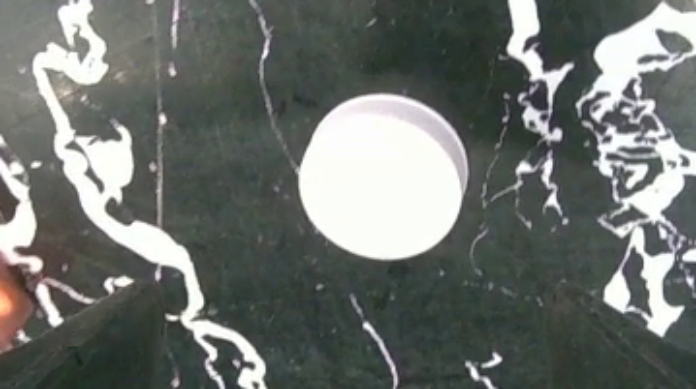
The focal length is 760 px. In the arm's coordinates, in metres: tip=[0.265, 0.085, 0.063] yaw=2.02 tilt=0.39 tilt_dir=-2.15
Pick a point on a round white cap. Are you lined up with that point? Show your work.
Round white cap: at (384, 177)
Where the gripper would land: (384, 206)
Error right in the picture ≈ 0.000 m
Error up in the picture ≈ 0.008 m
Picture right, in the arm's axes = (cos(yaw), sin(yaw)) = (cos(2.02), sin(2.02)) = (-0.434, 0.901)
Picture up, in the arm's axes = (-sin(yaw), cos(yaw)) = (-0.901, -0.434)
Move = error right · picture right + error up · picture up = 0.000 · (-0.434, 0.901) + 0.008 · (-0.901, -0.434) = (-0.007, -0.003) m
Target = tip + move = (0.265, 0.085) + (-0.007, -0.003) = (0.258, 0.082) m
Distance to move = √((-0.007)² + (-0.003)²) = 0.008 m
Lined up (within 0.02 m)? 0.008 < 0.02, so yes
